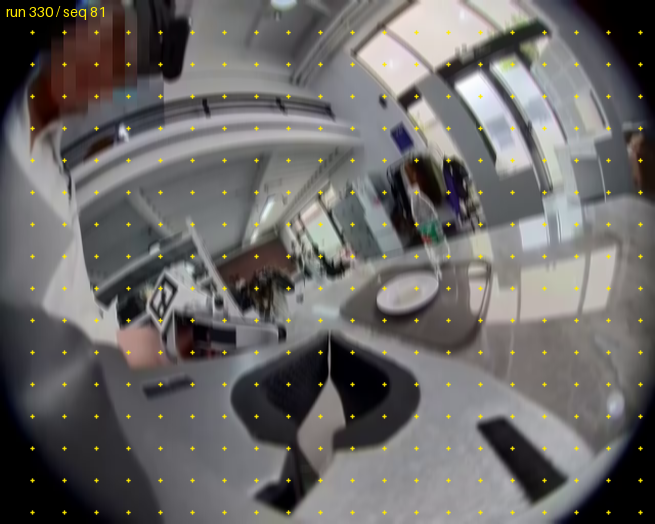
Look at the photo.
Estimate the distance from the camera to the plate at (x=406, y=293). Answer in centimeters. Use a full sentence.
In camera coordinates, the plate at (x=406, y=293) has a depth of 36 centimetres.
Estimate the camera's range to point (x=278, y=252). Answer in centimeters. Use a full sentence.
The camera sees point (x=278, y=252) at a depth of 498 centimetres.
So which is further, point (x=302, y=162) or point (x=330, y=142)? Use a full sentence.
Of point (x=302, y=162) and point (x=330, y=142), the one farther from the camera is point (x=302, y=162).
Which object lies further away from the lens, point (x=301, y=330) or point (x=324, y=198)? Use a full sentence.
Of point (x=301, y=330) and point (x=324, y=198), the one farther from the camera is point (x=324, y=198).
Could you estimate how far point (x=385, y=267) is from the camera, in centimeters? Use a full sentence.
Point (x=385, y=267) appears at a camera distance of 59 centimetres.
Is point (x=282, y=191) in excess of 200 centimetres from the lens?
yes
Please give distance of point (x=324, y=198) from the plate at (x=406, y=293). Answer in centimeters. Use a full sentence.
A straight line from point (x=324, y=198) to the plate at (x=406, y=293) would be 467 centimetres long.
